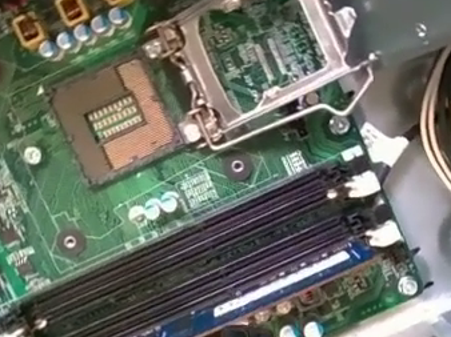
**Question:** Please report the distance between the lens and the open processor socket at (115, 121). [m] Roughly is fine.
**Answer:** The depth is 0.21 m.

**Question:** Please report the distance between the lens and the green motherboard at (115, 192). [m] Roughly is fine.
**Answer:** The depth is 0.21 m.

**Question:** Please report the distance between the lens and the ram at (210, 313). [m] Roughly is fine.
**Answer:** The depth is 0.20 m.

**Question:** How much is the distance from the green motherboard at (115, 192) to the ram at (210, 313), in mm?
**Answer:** I'd say 61 mm.

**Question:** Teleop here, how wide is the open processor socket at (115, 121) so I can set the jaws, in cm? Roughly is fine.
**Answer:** Just about 4 cm.

